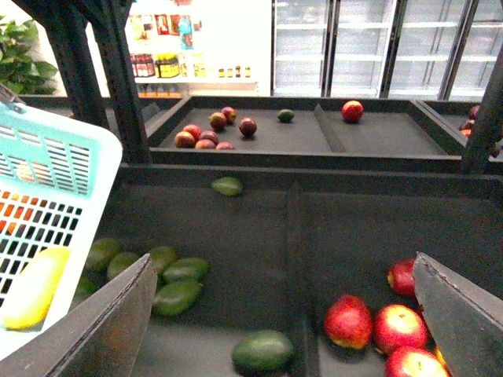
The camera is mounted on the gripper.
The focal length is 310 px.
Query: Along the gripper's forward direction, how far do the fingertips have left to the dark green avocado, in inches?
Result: Roughly 8.5 inches
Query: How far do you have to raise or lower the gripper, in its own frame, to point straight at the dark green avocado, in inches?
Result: 15.0 inches down
